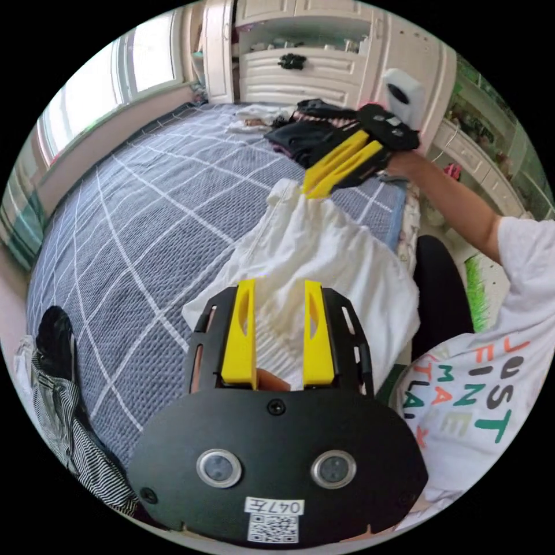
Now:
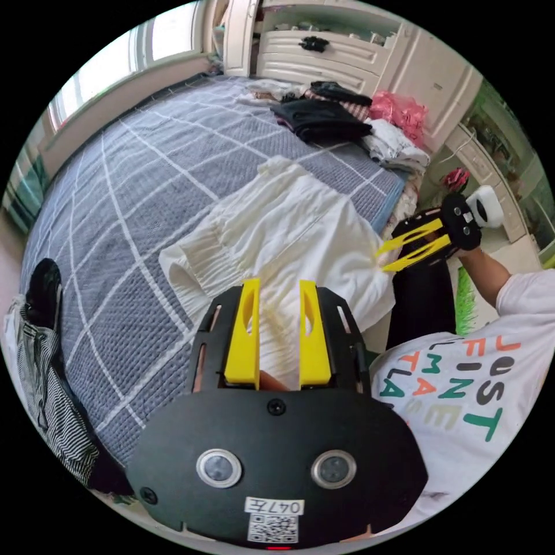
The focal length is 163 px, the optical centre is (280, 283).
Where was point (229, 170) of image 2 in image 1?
[237, 207]
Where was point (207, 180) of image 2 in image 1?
[217, 220]
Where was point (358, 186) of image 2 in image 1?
[365, 207]
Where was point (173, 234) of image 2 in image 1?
[191, 283]
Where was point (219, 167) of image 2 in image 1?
[226, 205]
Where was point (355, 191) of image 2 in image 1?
[364, 213]
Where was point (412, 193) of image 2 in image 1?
[413, 202]
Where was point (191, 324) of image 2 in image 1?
hidden
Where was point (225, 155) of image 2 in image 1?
[229, 191]
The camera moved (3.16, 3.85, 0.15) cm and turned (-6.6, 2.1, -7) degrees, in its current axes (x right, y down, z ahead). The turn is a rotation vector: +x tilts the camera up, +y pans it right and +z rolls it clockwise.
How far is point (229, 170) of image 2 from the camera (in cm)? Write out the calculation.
Match in image 1: (237, 207)
Lens distortion: too large to triangulate
Depth ~ 29.9 cm
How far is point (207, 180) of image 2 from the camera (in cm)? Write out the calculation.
Match in image 1: (217, 220)
Lens distortion: too large to triangulate
Depth ~ 28.2 cm
